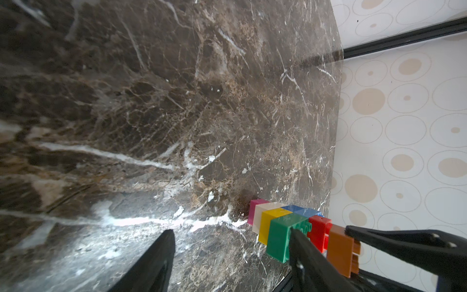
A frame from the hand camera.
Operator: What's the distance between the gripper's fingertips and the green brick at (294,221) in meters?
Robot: 0.106 m.
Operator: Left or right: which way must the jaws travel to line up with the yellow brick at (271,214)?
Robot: Right.
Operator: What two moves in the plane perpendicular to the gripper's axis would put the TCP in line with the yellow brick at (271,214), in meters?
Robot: Right 0.045 m, down 0.058 m.
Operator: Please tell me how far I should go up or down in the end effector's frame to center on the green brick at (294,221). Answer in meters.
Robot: Down 0.058 m.
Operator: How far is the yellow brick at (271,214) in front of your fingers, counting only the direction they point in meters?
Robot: 0.068 m.
